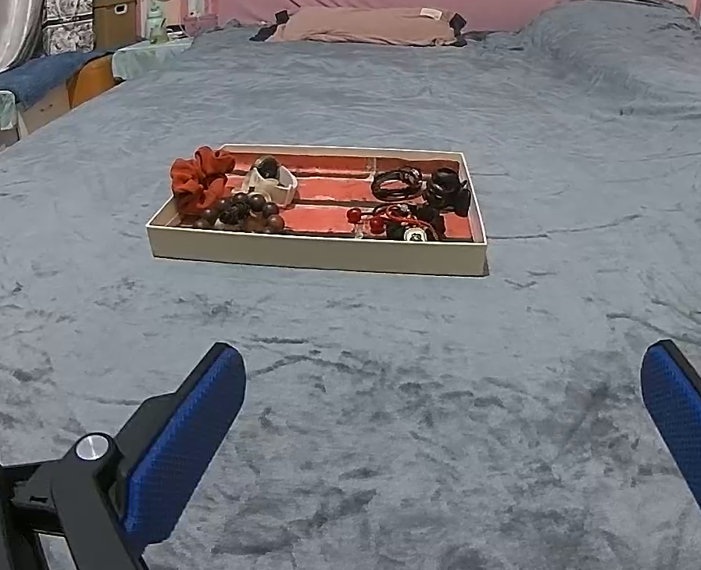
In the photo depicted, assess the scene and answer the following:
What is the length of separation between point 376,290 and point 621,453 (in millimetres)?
244

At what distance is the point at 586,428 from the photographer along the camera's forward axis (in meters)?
0.294

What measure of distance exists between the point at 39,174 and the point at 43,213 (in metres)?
0.154

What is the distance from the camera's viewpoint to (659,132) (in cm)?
69.4

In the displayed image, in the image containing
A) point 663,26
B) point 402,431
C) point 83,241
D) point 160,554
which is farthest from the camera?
point 663,26

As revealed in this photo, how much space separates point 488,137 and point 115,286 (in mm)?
623

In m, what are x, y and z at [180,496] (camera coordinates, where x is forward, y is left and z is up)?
(0.087, 0.035, -0.043)

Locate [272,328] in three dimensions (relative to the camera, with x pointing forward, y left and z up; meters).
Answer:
(0.383, 0.063, -0.036)

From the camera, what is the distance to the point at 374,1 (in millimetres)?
1783

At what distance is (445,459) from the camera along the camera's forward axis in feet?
0.943

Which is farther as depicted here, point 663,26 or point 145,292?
point 663,26

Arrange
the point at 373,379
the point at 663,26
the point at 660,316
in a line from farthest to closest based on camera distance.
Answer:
the point at 663,26
the point at 660,316
the point at 373,379

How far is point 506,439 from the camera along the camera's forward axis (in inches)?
11.63

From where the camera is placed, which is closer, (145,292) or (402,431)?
(402,431)

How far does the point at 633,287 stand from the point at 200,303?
1.301 ft

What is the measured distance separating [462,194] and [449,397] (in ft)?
0.905

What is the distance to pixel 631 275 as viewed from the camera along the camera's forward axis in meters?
0.417

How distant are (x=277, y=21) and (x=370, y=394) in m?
1.928

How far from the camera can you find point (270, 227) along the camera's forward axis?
0.481 meters

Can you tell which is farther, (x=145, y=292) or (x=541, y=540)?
(x=145, y=292)

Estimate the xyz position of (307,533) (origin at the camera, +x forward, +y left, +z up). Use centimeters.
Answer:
(24.7, 2.9, -14.0)

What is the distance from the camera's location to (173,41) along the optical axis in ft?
6.210

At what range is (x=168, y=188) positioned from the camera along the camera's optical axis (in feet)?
1.981
